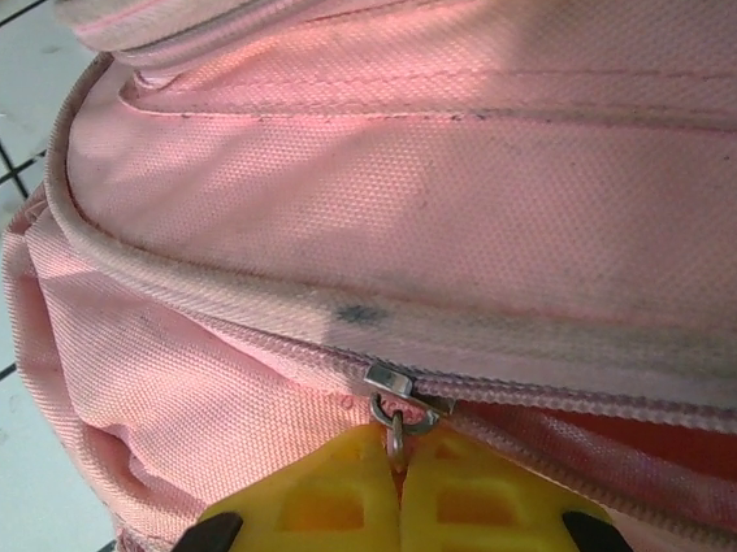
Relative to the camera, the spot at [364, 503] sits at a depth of 2.7 inches.
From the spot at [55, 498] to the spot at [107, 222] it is 7.8 inches.
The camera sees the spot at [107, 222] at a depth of 4.0 inches.
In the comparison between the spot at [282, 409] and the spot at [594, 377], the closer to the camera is the spot at [594, 377].
